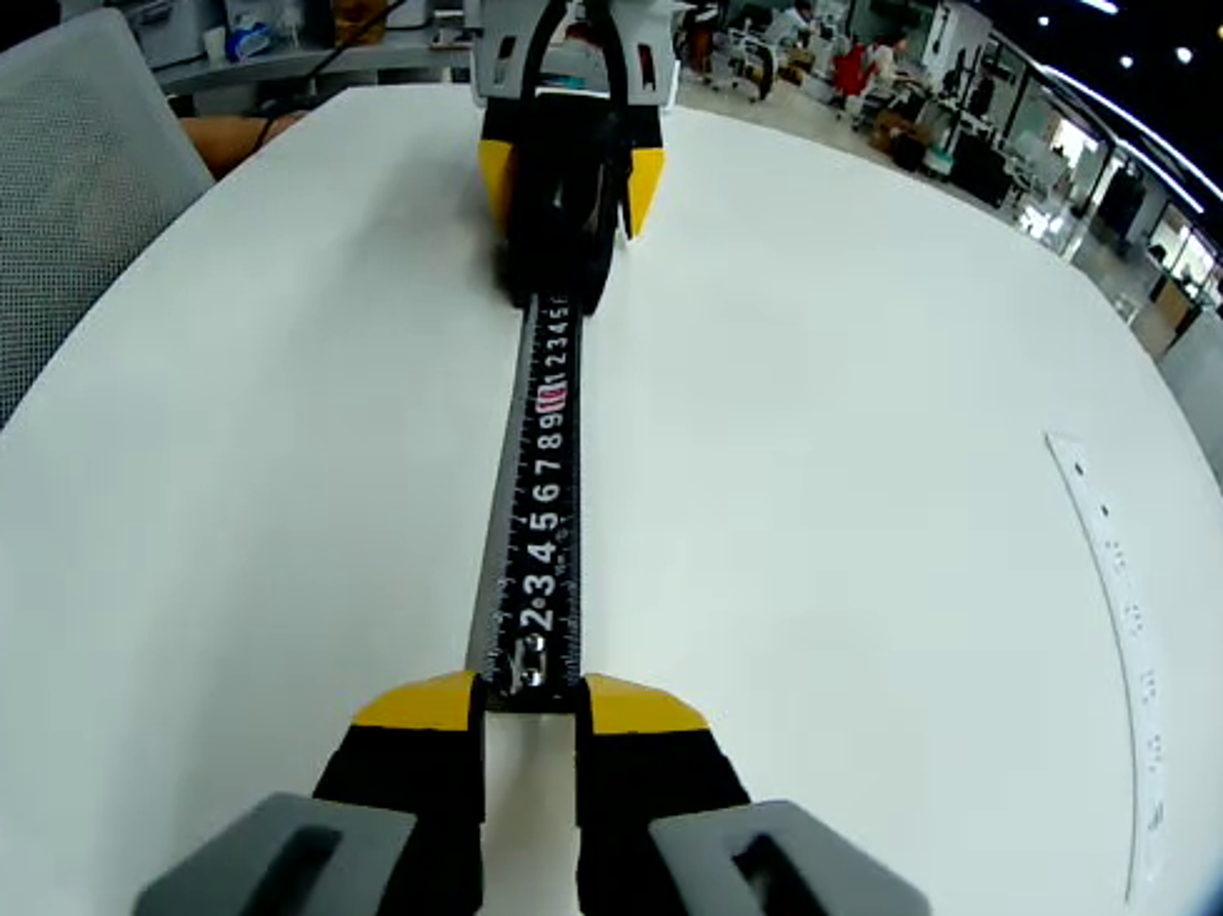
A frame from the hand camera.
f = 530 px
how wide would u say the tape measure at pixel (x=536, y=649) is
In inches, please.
0.9 inches

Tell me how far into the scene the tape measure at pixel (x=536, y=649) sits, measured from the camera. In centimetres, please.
12.9 centimetres

